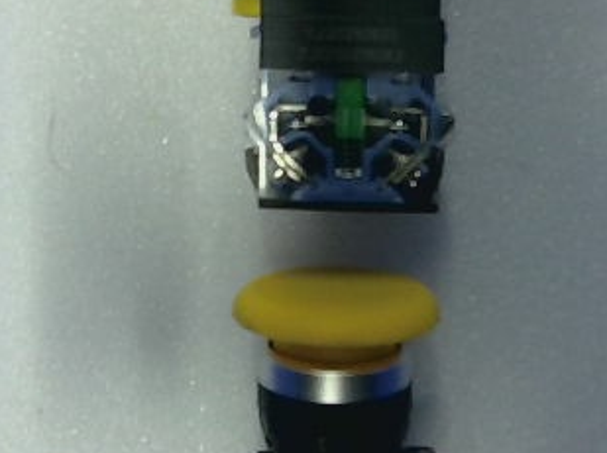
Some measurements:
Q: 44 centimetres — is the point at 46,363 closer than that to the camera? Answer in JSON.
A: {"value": true}
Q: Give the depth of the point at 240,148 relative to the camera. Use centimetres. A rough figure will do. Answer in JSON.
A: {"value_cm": 19}
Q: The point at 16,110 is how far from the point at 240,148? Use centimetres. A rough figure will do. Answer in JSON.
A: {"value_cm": 5}
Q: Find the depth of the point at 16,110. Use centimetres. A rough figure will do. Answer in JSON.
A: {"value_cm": 19}
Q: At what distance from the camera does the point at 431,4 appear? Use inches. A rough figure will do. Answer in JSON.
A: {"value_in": 6}
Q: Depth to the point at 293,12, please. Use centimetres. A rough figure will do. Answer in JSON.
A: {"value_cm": 16}
